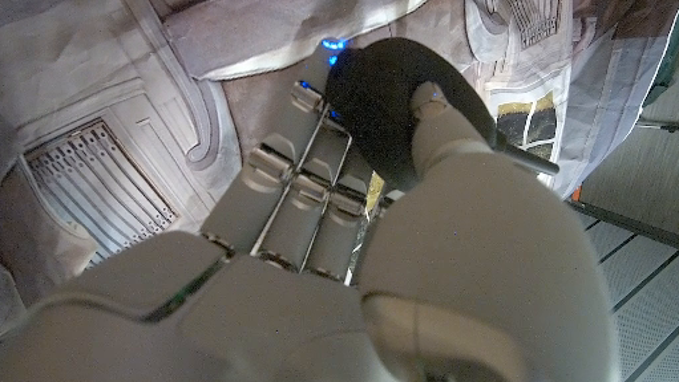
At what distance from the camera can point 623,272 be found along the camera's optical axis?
140.1 cm

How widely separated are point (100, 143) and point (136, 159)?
4.0 cm

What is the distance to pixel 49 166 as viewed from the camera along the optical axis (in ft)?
1.228

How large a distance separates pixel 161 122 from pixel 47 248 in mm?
220

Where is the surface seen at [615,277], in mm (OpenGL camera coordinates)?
(1346, -393, -1388)

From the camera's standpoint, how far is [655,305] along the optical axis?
125.1 centimetres

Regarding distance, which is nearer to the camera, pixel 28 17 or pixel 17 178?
pixel 28 17

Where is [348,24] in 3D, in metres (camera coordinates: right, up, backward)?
(0.016, 0.251, -0.496)

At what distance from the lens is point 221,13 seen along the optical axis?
0.412 meters

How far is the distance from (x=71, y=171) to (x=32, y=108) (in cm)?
7.3

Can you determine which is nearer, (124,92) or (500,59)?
(124,92)

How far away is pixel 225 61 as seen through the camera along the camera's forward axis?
44.3 cm

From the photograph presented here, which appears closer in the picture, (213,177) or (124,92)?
(124,92)

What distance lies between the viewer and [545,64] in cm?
70.3

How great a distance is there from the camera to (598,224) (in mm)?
1660

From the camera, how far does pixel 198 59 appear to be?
0.417 m
